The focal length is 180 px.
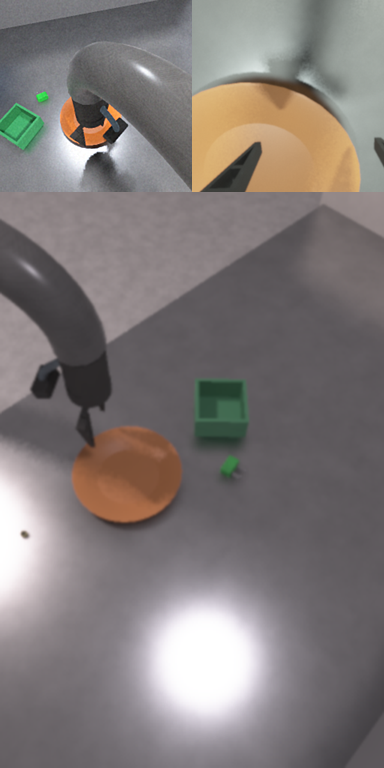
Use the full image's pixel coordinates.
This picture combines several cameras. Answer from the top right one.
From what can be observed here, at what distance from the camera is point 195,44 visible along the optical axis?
18.2 centimetres

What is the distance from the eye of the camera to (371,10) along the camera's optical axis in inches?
6.25

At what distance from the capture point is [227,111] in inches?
7.21

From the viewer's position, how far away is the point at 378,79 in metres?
0.173

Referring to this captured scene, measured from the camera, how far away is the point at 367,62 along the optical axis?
17.0 centimetres

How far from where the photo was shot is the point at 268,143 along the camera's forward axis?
0.196m

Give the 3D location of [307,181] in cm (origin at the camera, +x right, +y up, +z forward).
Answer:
(2.3, -9.5, 20.4)

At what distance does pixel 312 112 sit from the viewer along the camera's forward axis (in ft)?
0.554

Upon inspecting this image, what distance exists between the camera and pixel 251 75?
0.184 metres

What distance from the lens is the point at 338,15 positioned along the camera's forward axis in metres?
0.163
